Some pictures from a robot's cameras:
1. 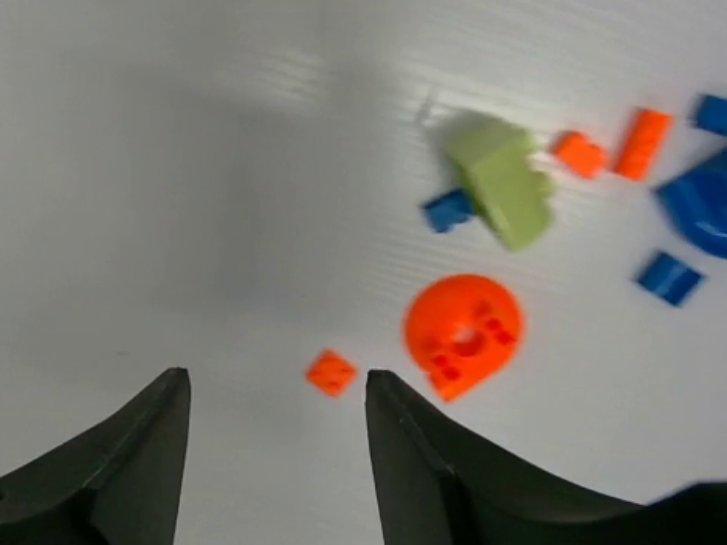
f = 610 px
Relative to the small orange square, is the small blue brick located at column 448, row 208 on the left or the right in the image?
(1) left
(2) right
(2)
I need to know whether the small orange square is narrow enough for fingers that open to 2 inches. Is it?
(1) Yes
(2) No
(1)
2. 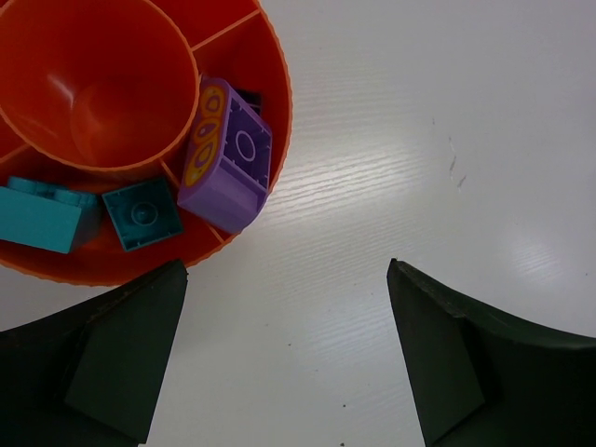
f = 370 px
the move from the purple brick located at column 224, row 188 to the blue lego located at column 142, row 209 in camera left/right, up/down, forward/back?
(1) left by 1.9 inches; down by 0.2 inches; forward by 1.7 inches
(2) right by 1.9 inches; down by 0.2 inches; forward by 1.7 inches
(1)
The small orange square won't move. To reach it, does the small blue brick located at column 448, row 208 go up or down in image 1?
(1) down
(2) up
(1)
